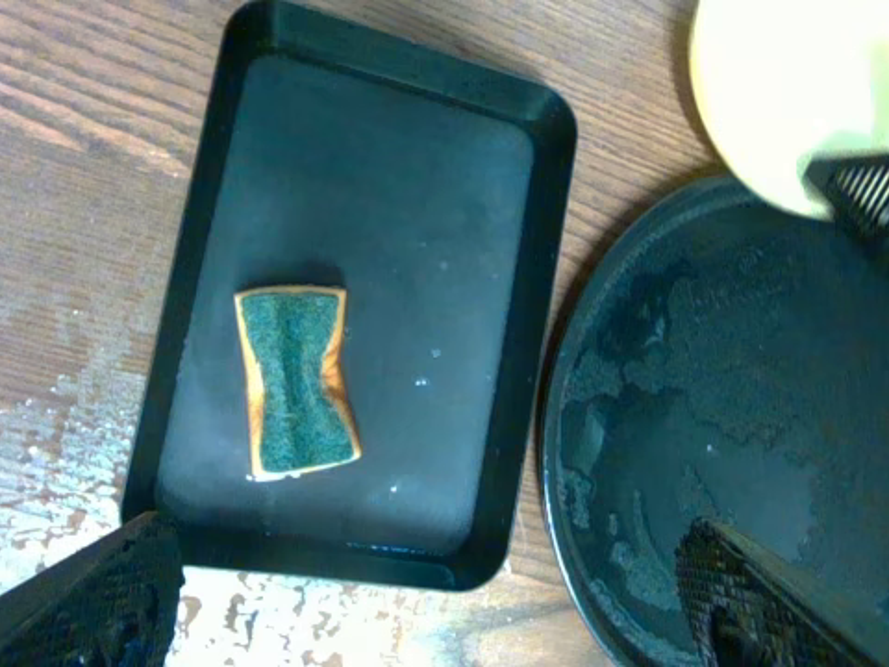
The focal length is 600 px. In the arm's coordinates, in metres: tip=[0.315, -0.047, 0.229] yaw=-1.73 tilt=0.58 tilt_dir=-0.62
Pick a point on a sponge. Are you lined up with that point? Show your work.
Sponge: at (304, 441)
Where the gripper would land: (308, 427)
Offset right in the image ≈ -0.002 m
Offset up in the image ≈ -0.007 m
Image right, in the arm's axes = (cos(yaw), sin(yaw)) = (cos(-1.73), sin(-1.73)) = (-0.159, -0.987)
Image up, in the arm's axes = (-sin(yaw), cos(yaw)) = (0.987, -0.159)
Move = offset right × image right + offset up × image up = -0.002 × (-0.159, -0.987) + (-0.007) × (0.987, -0.159) = (-0.007, 0.003) m
Target = tip + move = (0.315, -0.047) + (-0.007, 0.003) = (0.308, -0.044) m
Length of the move = √((-0.007)² + 0.003²) = 0.008 m
Lined up (within 0.02 m)? 0.008 < 0.02, so yes
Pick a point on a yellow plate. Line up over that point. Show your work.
Yellow plate: at (810, 71)
Where the gripper would land: (308, 427)
Offset right in the image ≈ 0.324 m
Offset up in the image ≈ 0.229 m
Image right, in the arm's axes = (cos(yaw), sin(yaw)) = (cos(-1.73), sin(-1.73)) = (-0.159, -0.987)
Image up, in the arm's axes = (-sin(yaw), cos(yaw)) = (0.987, -0.159)
Move = offset right × image right + offset up × image up = 0.324 × (-0.159, -0.987) + 0.229 × (0.987, -0.159) = (0.175, -0.356) m
Target = tip + move = (0.315, -0.047) + (0.175, -0.356) = (0.490, -0.403) m
Length of the move = √(0.175² + (-0.356)²) = 0.397 m
Lined up before the move (within 0.02 m)? 0.397 ≥ 0.02, so no
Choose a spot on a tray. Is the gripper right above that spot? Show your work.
Tray: at (386, 158)
Where the gripper would land: (308, 427)
Offset right in the image ≈ 0.042 m
Offset up in the image ≈ 0.147 m
Image right, in the arm's axes = (cos(yaw), sin(yaw)) = (cos(-1.73), sin(-1.73)) = (-0.159, -0.987)
Image up, in the arm's axes = (-sin(yaw), cos(yaw)) = (0.987, -0.159)
Move = offset right × image right + offset up × image up = 0.042 × (-0.159, -0.987) + 0.147 × (0.987, -0.159) = (0.138, -0.065) m
Target = tip + move = (0.315, -0.047) + (0.138, -0.065) = (0.453, -0.112) m
Length of the move = √(0.138² + (-0.065)²) = 0.153 m
Lined up (within 0.02 m)? 0.153 ≥ 0.02, so no
